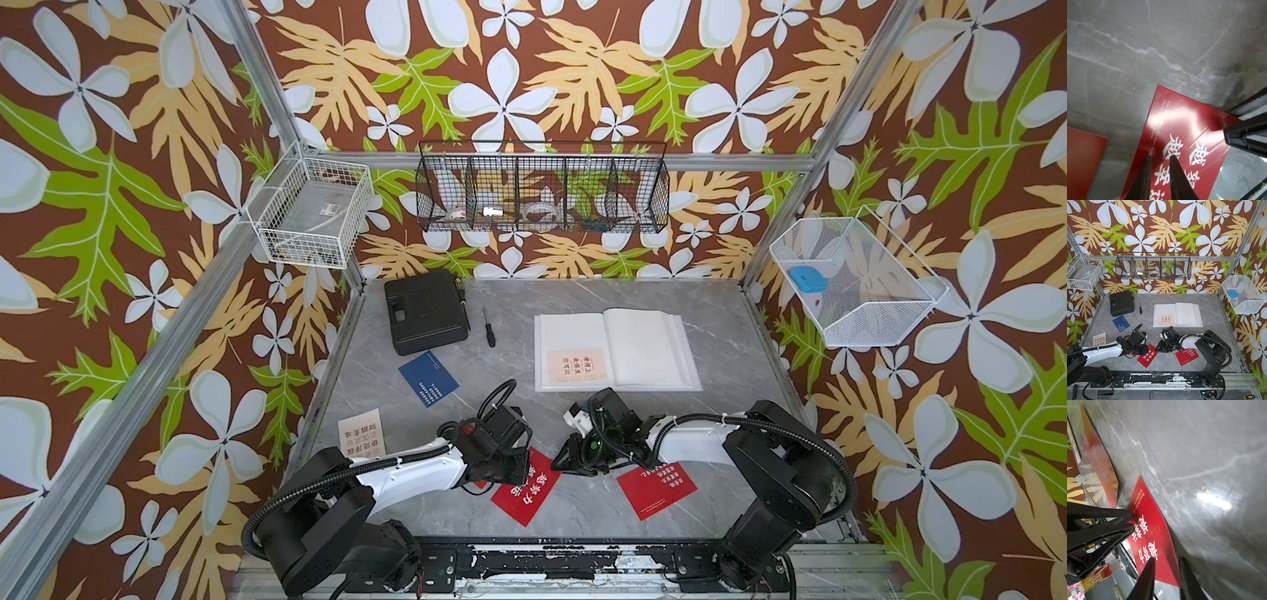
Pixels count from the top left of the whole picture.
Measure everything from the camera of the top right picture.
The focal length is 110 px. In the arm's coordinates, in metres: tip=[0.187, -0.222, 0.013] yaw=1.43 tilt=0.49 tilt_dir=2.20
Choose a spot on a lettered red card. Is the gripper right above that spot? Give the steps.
Lettered red card: at (1182, 125)
Where the gripper would land: (1158, 158)
Offset right in the image ≈ 0.024 m
Offset up in the image ≈ 0.026 m
Image right, in the arm's axes = (cos(yaw), sin(yaw)) = (cos(1.43), sin(1.43)) = (0.140, 0.990)
Image up, in the arm's axes = (-sin(yaw), cos(yaw)) = (-0.990, 0.140)
Move = offset right × image right + offset up × image up = 0.024 × (0.140, 0.990) + 0.026 × (-0.990, 0.140) = (-0.022, 0.027) m
Target = tip + move = (0.187, -0.222) + (-0.022, 0.027) = (0.165, -0.195) m
Length of the move = √((-0.022)² + 0.027²) = 0.035 m
Lined up (within 0.02 m)? 0.035 ≥ 0.02, so no
